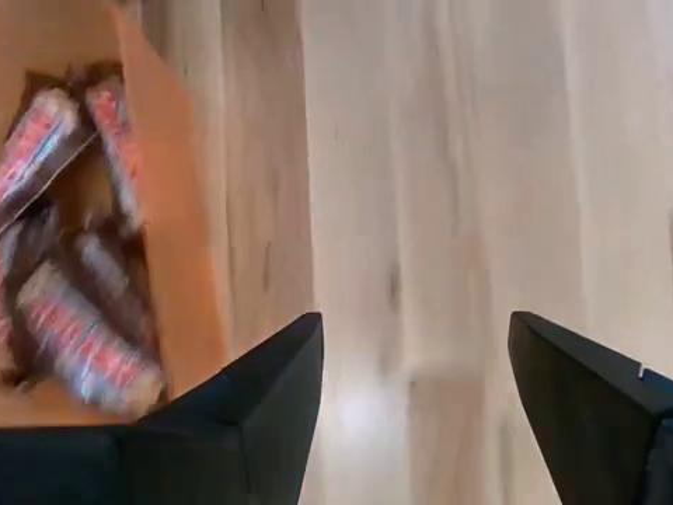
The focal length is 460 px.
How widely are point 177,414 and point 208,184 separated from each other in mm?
199

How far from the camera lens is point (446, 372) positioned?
8.74 inches

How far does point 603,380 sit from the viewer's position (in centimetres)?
6.6

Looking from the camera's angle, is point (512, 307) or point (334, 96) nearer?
point (512, 307)

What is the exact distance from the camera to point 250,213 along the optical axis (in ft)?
0.797

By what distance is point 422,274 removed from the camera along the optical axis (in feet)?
0.744

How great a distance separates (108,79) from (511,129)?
0.198 meters

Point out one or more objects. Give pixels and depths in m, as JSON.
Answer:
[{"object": "orange bucket", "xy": [9, 84], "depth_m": 0.234}]

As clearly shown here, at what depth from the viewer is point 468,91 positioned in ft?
0.751

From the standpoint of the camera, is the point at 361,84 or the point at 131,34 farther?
the point at 361,84

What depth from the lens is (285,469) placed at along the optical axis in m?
0.077

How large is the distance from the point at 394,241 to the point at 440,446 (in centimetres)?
10.4

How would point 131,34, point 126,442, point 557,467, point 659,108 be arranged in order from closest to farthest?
point 126,442 → point 557,467 → point 131,34 → point 659,108

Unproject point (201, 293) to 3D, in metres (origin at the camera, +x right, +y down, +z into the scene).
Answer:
(-0.064, 0.020, 0.226)

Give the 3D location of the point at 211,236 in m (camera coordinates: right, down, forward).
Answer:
(-0.065, -0.008, 0.245)

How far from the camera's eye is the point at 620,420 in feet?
0.203

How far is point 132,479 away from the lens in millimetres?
38

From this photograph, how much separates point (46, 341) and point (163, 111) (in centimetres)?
11.0
